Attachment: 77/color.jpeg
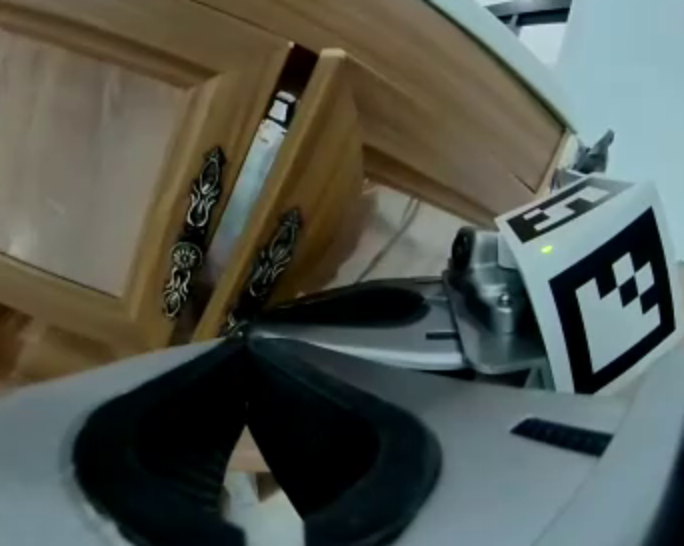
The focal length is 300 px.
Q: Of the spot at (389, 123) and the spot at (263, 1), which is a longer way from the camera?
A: The spot at (389, 123).
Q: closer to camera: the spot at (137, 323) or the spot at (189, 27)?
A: The spot at (189, 27).
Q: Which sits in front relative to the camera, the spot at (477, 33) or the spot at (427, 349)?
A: The spot at (427, 349).
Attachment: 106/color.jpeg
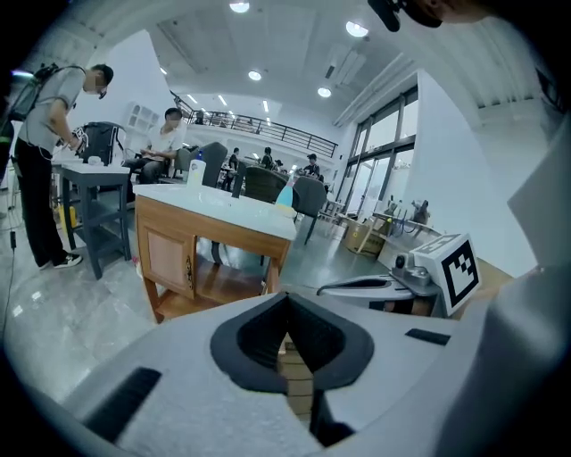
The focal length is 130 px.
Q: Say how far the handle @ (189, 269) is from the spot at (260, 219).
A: 31.0 centimeters.
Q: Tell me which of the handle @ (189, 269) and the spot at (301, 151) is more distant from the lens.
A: The spot at (301, 151).
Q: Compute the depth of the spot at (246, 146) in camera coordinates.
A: 546.7 centimeters.
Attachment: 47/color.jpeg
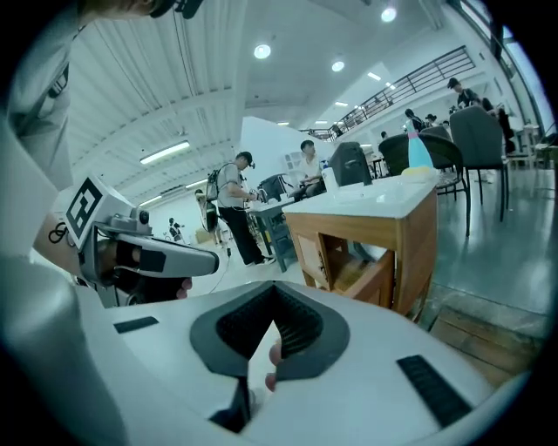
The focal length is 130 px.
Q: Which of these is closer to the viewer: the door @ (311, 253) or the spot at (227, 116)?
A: The door @ (311, 253).
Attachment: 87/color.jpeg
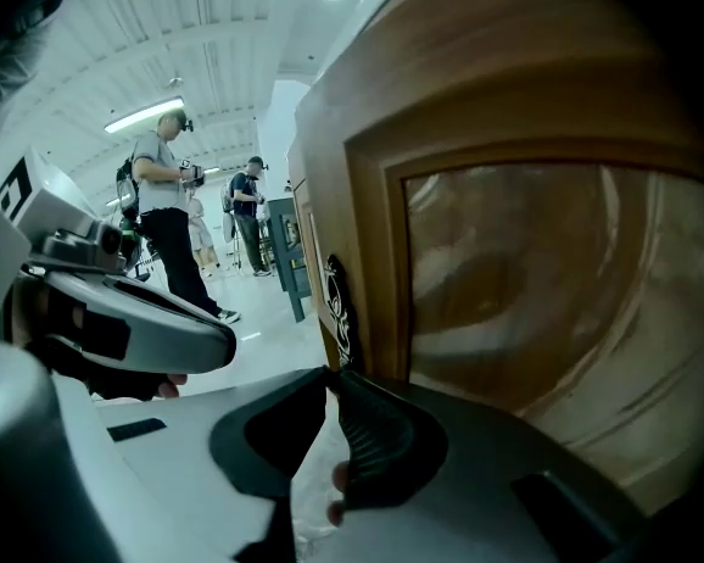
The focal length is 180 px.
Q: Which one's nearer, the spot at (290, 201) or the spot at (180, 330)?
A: The spot at (180, 330).
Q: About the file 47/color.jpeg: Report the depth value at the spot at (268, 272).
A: 158.1 centimeters.
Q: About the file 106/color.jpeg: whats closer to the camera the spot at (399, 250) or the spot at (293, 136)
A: The spot at (399, 250).
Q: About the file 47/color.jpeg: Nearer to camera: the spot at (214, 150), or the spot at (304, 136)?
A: The spot at (214, 150).
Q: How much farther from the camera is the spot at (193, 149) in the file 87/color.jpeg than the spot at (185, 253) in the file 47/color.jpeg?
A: 265.3 centimeters.
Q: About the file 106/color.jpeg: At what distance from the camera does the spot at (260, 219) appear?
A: 40.0 centimeters.
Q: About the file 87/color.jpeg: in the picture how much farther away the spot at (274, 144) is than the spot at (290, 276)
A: 152.4 centimeters.
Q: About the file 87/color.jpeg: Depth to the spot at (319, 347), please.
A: 88.3 centimeters.
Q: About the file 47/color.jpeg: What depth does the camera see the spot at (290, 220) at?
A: 67.6 centimeters.
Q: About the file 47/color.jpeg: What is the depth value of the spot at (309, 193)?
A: 168.2 centimeters.
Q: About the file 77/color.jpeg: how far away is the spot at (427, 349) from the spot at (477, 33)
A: 21.9 centimeters.
